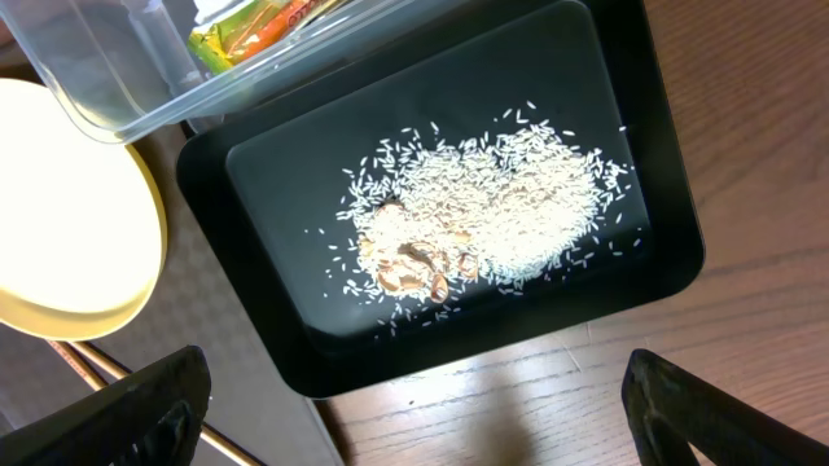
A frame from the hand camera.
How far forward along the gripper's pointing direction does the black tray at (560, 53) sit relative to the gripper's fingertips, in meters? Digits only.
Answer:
0.19
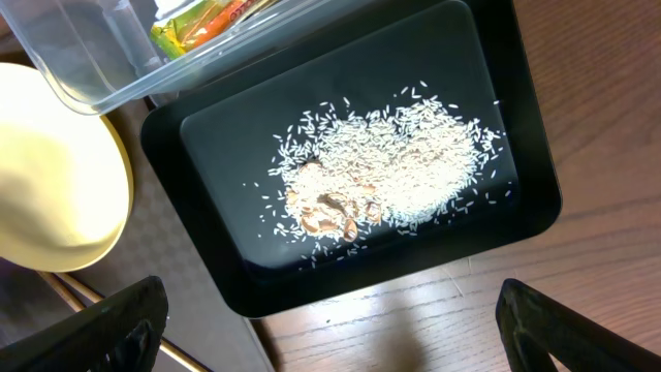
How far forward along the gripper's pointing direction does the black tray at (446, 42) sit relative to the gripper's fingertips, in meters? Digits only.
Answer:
0.19
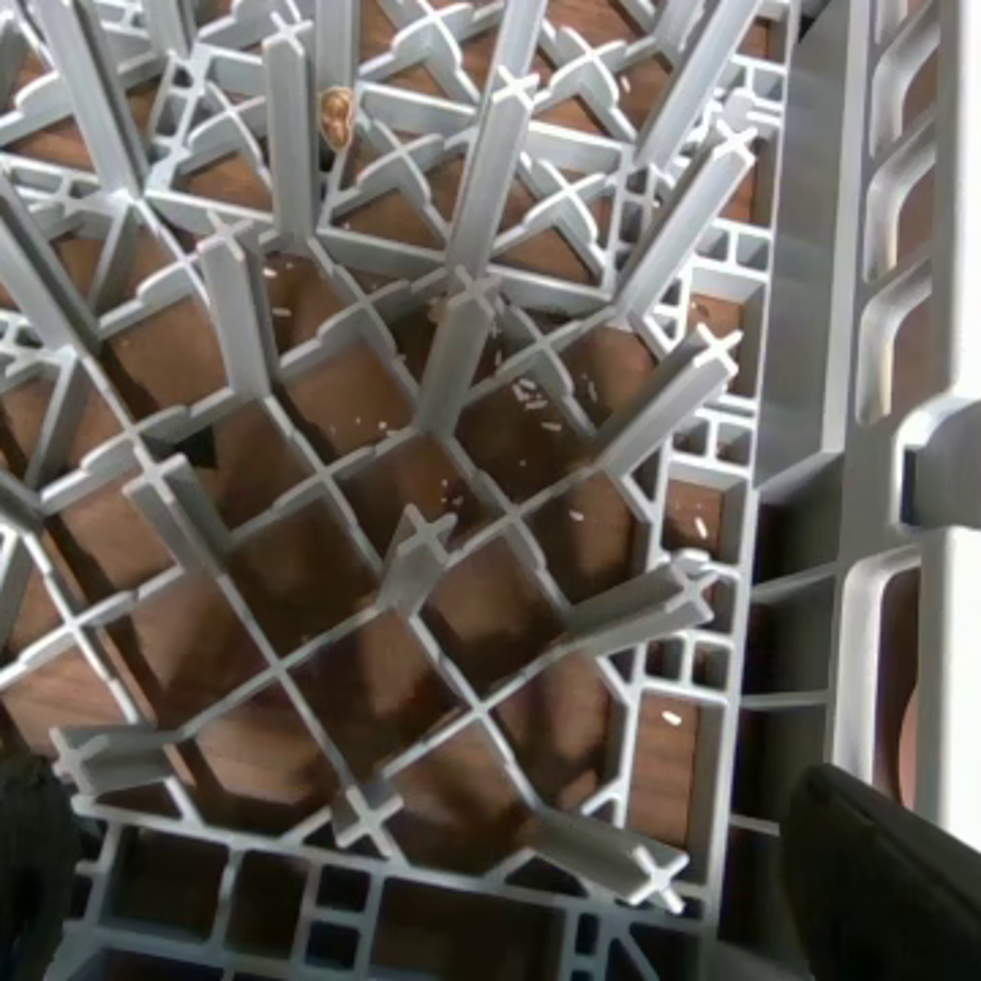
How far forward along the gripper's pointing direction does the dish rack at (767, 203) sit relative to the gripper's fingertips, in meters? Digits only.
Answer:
0.24
